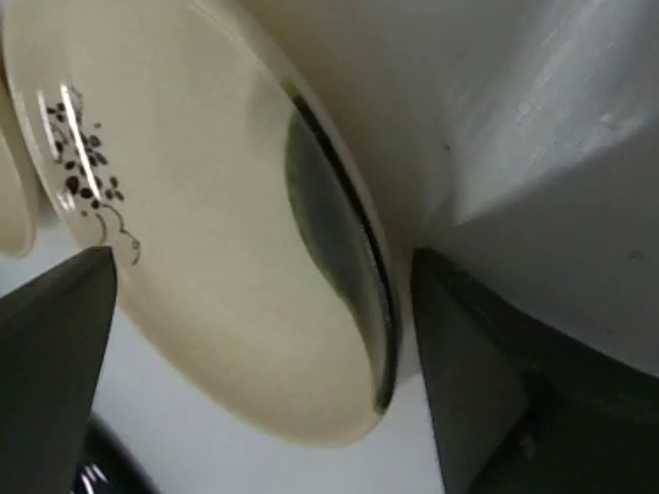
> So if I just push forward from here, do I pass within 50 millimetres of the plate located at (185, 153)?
yes
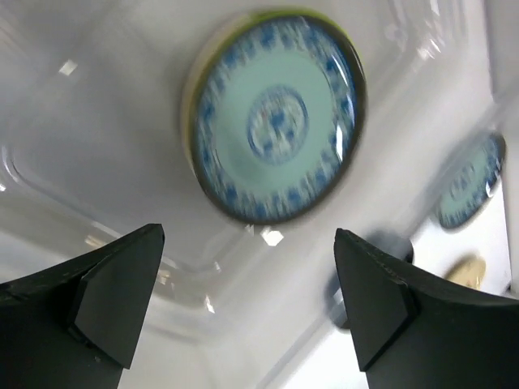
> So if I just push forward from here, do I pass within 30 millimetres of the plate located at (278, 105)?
yes
